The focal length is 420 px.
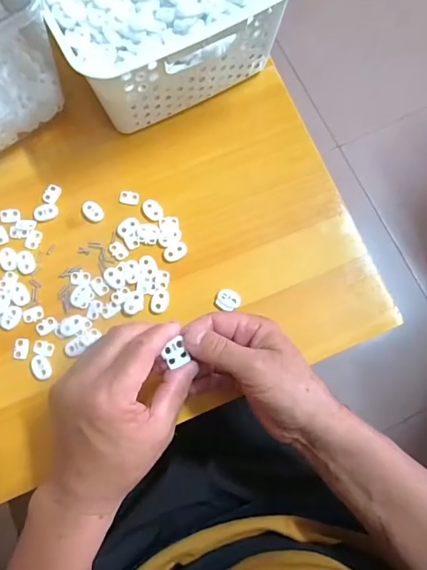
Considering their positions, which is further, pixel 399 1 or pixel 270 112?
pixel 399 1

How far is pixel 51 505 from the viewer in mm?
285

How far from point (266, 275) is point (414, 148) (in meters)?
0.804

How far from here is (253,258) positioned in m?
0.406

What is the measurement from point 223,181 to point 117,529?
0.359 metres

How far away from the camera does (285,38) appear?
51.67 inches

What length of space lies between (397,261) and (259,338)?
0.752m

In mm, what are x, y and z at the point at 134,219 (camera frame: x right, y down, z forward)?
(-77, -64, 407)

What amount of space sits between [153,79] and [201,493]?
0.389 m

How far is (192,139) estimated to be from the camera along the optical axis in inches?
16.96

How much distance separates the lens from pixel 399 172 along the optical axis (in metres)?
1.020

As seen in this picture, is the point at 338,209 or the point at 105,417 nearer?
the point at 105,417

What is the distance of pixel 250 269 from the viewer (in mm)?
403

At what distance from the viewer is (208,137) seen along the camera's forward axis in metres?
0.431

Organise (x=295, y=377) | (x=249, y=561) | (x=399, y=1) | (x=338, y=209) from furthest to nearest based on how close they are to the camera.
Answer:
1. (x=399, y=1)
2. (x=338, y=209)
3. (x=249, y=561)
4. (x=295, y=377)

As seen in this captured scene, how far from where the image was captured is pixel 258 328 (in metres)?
0.333

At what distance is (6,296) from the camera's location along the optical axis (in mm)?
389

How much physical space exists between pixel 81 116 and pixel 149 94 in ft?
0.292

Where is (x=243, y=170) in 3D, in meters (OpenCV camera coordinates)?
(0.030, -0.116, 0.424)

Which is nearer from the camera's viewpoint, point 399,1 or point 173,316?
point 173,316

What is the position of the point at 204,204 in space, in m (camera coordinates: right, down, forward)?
(-0.009, -0.080, 0.416)

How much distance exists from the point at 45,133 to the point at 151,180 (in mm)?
119

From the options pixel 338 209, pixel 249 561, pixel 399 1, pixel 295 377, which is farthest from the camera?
pixel 399 1
